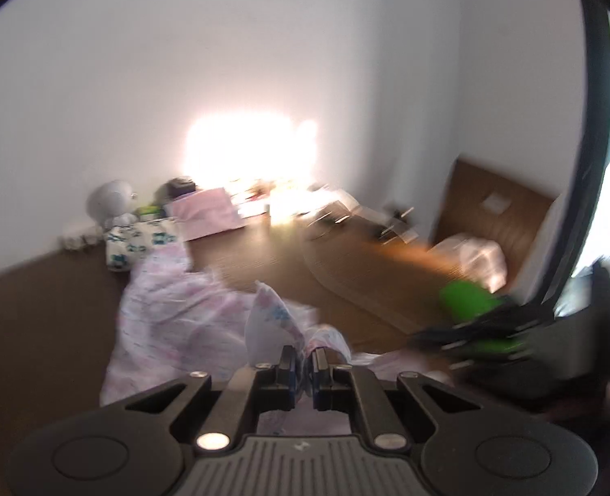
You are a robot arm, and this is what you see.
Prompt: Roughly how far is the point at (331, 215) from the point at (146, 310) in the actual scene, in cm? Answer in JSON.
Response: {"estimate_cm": 50.5}

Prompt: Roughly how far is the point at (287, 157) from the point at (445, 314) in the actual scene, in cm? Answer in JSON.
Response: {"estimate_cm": 63.6}

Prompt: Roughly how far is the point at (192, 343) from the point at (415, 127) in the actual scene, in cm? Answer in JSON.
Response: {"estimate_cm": 116.3}

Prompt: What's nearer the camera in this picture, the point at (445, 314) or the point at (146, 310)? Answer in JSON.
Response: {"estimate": "point at (146, 310)"}

